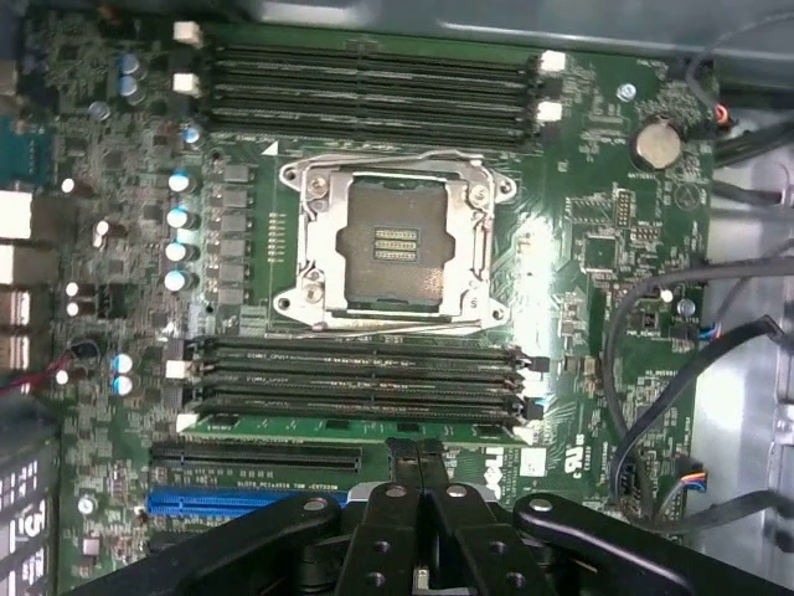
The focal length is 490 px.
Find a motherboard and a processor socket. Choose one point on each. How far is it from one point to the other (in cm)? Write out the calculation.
Motherboard: pixel (594, 237), depth ≈ 21.9 cm
Processor socket: pixel (391, 242), depth ≈ 21.2 cm
Difference across the image ≈ 9.2 cm
Depth difference = 21.9 - 21.2 = 0.7 cm
Total distance = √(difference across the image² + depth difference²) = √(9.2² + 0.7²) = 9.2 cm
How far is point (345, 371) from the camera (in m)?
0.212
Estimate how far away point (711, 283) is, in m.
0.220
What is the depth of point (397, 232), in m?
0.212
